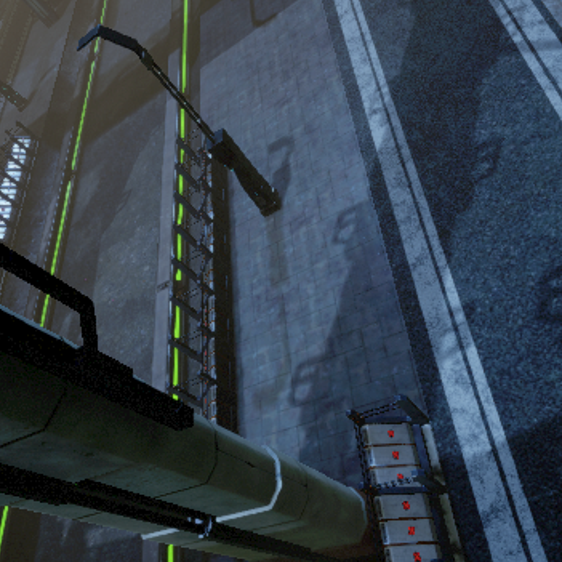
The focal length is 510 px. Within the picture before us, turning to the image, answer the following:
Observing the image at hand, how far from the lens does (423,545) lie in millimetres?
7289

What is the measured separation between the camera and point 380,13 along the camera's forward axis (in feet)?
52.3

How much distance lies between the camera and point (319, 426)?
974cm

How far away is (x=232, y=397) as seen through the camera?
11.1m

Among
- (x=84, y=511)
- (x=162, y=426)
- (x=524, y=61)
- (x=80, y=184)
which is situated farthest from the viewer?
(x=80, y=184)

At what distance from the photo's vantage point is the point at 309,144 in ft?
47.6

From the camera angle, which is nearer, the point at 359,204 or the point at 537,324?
the point at 537,324

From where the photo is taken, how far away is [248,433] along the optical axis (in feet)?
34.5

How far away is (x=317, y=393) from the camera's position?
10.2 metres

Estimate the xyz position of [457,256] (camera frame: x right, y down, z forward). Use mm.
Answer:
(3403, -397, 10218)

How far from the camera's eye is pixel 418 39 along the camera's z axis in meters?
14.4

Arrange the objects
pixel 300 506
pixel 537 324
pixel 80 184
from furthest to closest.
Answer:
pixel 80 184, pixel 537 324, pixel 300 506

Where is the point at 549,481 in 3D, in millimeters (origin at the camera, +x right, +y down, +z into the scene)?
(3946, 2970, 7330)

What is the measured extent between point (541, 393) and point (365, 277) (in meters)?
4.24

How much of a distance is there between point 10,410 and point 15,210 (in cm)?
2271

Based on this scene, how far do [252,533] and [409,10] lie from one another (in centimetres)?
1440

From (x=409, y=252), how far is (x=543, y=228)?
2469 millimetres

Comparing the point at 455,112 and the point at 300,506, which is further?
the point at 455,112

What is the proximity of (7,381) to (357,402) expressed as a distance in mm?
7431

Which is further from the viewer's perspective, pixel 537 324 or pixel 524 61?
pixel 524 61

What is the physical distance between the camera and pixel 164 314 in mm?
14644

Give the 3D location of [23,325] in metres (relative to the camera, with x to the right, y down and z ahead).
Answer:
(-1.59, 0.29, 3.10)

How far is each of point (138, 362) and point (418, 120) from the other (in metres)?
10.1
